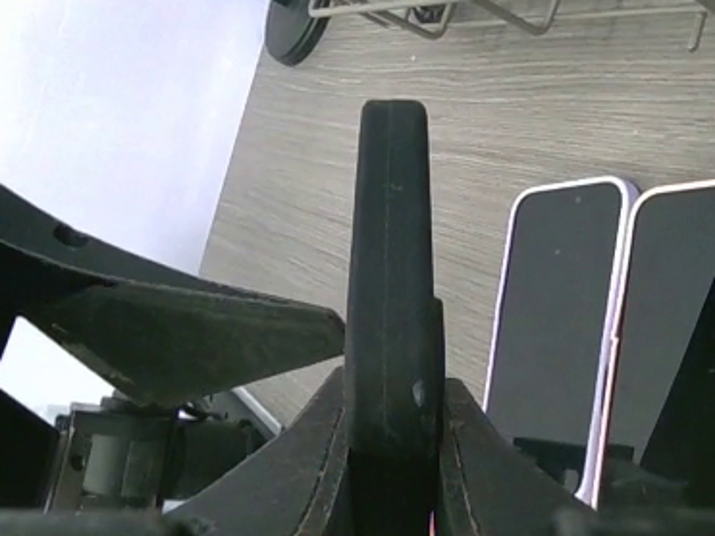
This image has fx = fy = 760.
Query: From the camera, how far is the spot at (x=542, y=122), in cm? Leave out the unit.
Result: 40.4
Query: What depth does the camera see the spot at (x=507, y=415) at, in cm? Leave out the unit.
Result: 36.2
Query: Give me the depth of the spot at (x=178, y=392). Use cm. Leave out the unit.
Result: 23.9
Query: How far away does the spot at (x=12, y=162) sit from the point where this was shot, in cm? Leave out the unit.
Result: 76.2
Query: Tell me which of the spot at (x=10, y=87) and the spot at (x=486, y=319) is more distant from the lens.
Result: spot at (x=10, y=87)
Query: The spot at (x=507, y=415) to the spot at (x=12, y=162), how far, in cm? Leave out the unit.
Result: 59.8
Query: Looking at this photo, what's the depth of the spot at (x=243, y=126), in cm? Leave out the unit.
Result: 77.6
